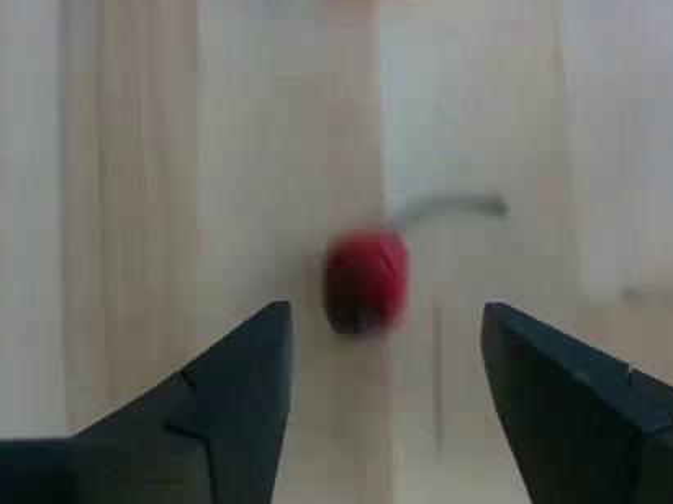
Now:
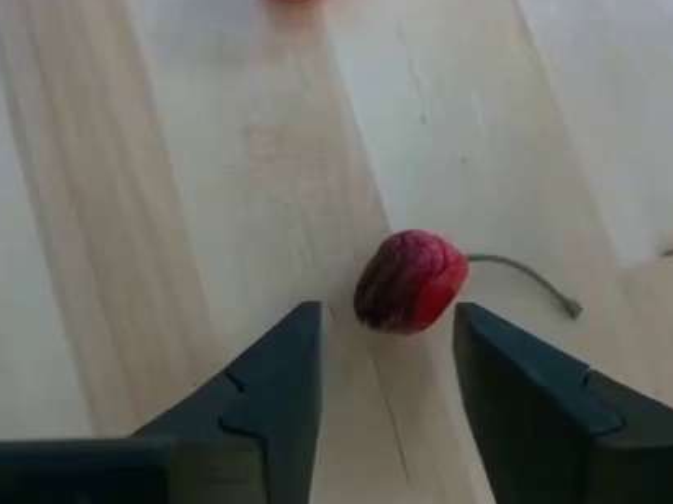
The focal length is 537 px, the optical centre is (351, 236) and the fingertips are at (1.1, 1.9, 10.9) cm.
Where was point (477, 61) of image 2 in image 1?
[507, 73]
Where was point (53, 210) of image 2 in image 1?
[78, 115]
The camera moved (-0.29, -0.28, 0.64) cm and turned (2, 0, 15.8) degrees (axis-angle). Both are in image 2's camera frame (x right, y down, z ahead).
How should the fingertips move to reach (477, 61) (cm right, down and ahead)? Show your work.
In image 1: (507, 73)
Lens distortion: small
Corrected for the turn = (507, 73) rotated by (-2, 0, -15.8) degrees = (458, 57)
Parallax in x = 458 - 477 = -19 px
Pixels from centre = 458 - 351 = 107 px
Depth = (focal length · move right - pixels from centre · move ahead) / parallax = (537 · (-0.29) - 107 · 0.64) / (-19) = (-155.73 - 68.48) / (-19) = -224.21 / (-19) = 11.8 cm
Right of the camera = (x - centre x) · depth / focal length = (477 - 351) · 11.8 / 537 = 2.8 cm
Down from the camera = (y - centre y) · depth / focal length = (61 - 236) · 11.8 / 537 = -3.8 cm
Offset = (right, down, depth) - fingertips = (2.8, -3.8, 11.8) - (1.1, 1.9, 10.9) = (1.7, -5.7, 0.9) cm
Between the fingers? no
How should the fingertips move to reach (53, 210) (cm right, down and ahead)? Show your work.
In image 1: (78, 115)
Lens distortion: small
Corrected for the turn = (78, 115) rotated by (-2, 0, -15.8) degrees = (59, 213)
Parallax in x = 59 - 53 = 6 px, too small to triangulate
Depth ≈ 12.0 cm
Right of the camera = (x - centre x) · depth / focal length = (53 - 351) · 12.0 / 537 = -6.7 cm
Down from the camera = (y - centre y) · depth / focal length = (210 - 236) · 12.0 / 537 = -0.6 cm
Offset = (right, down, depth) - fingertips = (-6.7, -0.6, 12.0) - (1.1, 1.9, 10.9) = (-7.8, -2.5, 1.1) cm
Between the fingers? no
